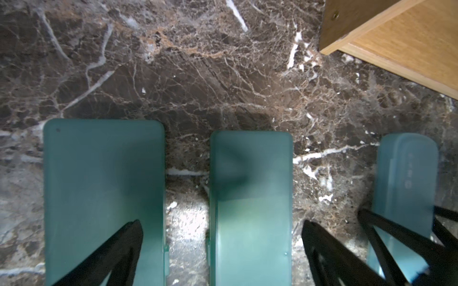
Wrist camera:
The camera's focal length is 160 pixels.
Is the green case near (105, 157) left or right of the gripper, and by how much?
77 millimetres to the left.
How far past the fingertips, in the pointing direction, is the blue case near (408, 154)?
81 millimetres.
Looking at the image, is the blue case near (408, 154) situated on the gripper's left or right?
Right.
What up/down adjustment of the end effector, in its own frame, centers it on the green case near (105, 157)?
32 millimetres up.
